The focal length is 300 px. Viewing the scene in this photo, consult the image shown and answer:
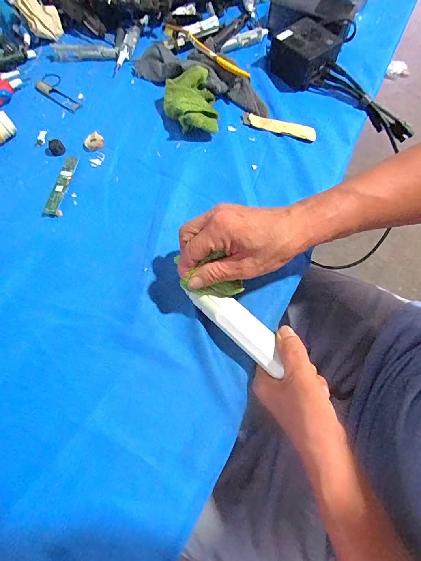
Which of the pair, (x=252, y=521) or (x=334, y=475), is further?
(x=252, y=521)

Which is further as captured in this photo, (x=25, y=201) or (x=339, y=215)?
(x=25, y=201)

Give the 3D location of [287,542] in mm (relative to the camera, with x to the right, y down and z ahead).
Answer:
(85, 290, 337)

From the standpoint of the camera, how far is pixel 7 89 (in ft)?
1.508

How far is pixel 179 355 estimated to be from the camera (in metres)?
0.322

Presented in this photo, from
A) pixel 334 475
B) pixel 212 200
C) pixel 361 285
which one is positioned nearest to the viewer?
pixel 334 475

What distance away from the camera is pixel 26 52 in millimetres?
498

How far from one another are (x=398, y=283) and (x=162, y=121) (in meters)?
0.938

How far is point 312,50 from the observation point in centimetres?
44.0

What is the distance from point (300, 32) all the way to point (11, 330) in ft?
1.809

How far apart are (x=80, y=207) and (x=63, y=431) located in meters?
0.262

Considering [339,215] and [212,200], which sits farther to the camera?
[212,200]

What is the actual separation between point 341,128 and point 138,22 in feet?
1.268

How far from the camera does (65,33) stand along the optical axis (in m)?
0.517

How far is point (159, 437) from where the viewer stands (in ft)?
0.977

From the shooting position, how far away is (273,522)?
0.348m

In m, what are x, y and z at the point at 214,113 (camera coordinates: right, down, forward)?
(0.005, -0.233, 0.425)

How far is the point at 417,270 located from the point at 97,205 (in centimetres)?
105.4

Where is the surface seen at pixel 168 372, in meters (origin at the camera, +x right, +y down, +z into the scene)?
(-0.044, 0.096, 0.317)

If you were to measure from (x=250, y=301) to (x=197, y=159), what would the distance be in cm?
21.4

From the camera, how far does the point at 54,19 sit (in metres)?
0.506

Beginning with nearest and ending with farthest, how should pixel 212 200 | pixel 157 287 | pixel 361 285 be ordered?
pixel 157 287
pixel 212 200
pixel 361 285

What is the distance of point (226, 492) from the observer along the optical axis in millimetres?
377
